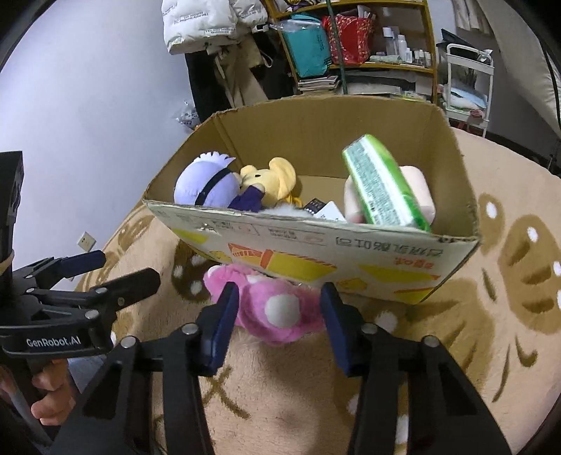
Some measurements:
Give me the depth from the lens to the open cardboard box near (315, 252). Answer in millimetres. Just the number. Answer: 126
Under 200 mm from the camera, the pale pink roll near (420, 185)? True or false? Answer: true
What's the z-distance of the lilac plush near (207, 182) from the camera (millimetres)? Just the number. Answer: 171
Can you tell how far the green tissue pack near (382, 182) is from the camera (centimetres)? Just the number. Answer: 10
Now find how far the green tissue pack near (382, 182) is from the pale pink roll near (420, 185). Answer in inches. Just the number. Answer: 3
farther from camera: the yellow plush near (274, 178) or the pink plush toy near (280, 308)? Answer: yellow plush
